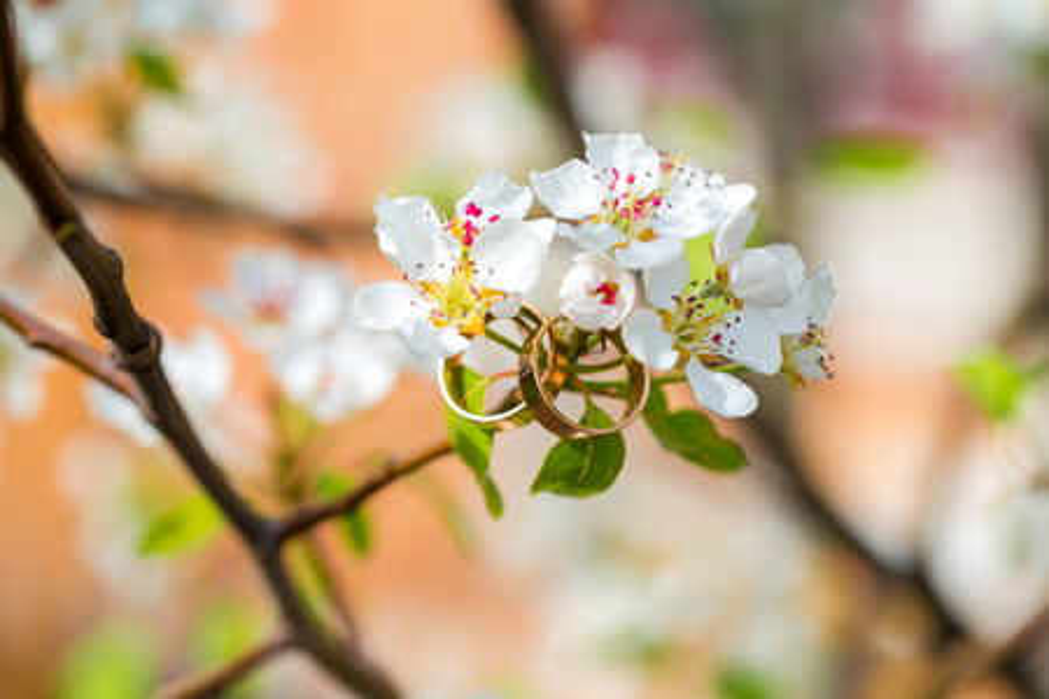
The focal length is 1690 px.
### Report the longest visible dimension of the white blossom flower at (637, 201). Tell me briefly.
around 3.5 centimeters

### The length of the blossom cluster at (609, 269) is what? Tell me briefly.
7.5 centimeters end to end.

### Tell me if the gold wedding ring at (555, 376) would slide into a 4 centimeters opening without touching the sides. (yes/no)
Yes

